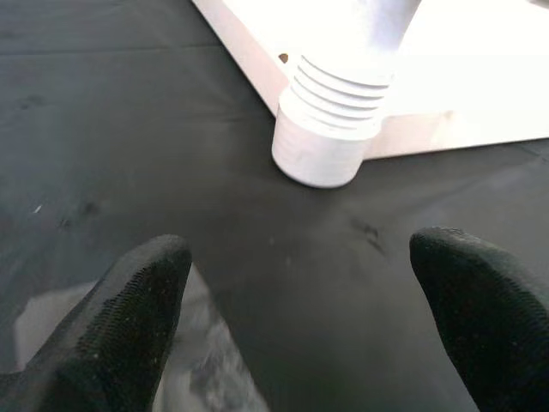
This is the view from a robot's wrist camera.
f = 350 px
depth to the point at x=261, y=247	17.2 centimetres
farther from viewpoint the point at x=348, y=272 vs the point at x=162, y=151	The point at x=162, y=151
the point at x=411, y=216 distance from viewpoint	21.0 centimetres
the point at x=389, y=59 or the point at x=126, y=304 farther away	The point at x=389, y=59
